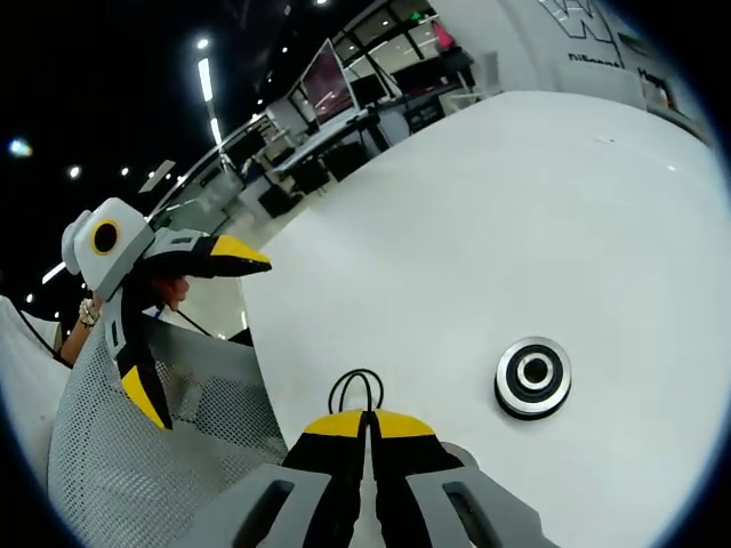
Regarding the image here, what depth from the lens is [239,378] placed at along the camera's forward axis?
215 mm

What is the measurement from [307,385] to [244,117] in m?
5.464

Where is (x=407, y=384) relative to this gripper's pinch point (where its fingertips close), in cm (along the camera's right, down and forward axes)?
(2.1, -0.1, 2.0)

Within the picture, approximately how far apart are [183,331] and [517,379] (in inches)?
11.71

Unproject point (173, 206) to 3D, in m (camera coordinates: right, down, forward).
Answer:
(-4.113, -1.763, 3.605)

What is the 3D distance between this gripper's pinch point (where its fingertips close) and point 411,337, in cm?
5.6

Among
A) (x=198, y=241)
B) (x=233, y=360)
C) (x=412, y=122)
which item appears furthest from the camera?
(x=412, y=122)

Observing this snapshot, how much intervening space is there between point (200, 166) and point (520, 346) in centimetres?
559.2

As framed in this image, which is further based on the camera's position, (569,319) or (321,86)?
(321,86)

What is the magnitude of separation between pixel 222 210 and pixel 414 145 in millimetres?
4983

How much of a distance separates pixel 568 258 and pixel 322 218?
0.358 metres

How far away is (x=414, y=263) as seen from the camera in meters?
0.215

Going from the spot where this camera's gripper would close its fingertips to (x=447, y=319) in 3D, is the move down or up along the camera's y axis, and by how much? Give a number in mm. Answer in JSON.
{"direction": "up", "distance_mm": 41}

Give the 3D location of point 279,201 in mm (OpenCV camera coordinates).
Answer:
(-1323, -1307, 3230)

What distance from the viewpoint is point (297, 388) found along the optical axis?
0.183 meters

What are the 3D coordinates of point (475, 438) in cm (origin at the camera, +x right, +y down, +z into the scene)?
(5.7, 8.0, 10.3)

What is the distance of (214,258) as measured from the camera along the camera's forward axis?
14.6 cm

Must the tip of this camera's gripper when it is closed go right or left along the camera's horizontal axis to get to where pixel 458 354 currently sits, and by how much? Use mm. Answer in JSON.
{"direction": "right", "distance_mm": 53}

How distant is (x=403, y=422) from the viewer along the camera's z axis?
8.6cm

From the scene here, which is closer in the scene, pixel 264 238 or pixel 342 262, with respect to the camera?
pixel 342 262

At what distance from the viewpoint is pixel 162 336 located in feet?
0.593

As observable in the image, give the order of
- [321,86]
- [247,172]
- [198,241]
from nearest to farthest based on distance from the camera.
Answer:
[198,241], [321,86], [247,172]

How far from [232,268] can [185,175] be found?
5.561 meters

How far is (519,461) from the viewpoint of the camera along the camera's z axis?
8.2 cm

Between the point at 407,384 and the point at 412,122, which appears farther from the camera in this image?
the point at 412,122

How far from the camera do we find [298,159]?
484mm

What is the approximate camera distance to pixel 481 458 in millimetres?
93
